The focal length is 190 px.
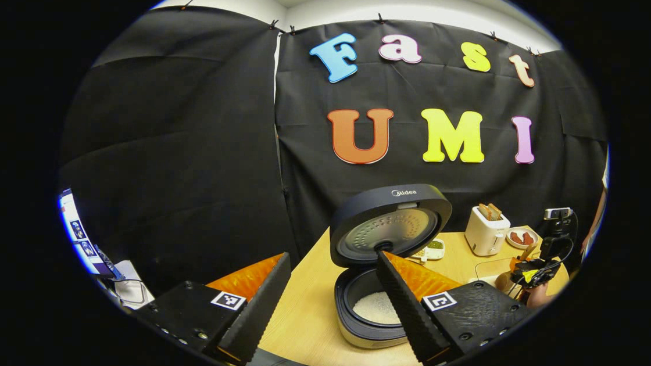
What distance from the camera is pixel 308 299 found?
0.408 meters

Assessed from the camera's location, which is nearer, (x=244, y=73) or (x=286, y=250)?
(x=244, y=73)

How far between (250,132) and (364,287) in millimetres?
808

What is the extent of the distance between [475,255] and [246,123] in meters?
1.142

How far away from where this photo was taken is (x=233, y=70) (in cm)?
62.0

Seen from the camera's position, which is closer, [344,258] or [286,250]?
[344,258]

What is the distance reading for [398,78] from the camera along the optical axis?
702 millimetres

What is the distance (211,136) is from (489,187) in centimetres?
130.1

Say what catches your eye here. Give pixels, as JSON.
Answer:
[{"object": "rice cooker", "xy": [376, 319]}]

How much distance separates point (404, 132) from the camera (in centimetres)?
76.9

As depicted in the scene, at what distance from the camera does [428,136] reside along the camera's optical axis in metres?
0.738

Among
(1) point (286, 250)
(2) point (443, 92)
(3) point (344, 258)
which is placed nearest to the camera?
(3) point (344, 258)

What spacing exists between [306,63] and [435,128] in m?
0.777

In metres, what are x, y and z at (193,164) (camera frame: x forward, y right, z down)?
(0.584, -0.513, -0.074)

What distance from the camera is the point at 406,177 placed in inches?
31.84

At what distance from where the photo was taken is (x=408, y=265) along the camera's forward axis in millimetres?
112

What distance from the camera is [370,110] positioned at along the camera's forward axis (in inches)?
31.14

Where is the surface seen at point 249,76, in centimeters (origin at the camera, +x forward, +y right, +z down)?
(70.0, -38.4, -57.4)
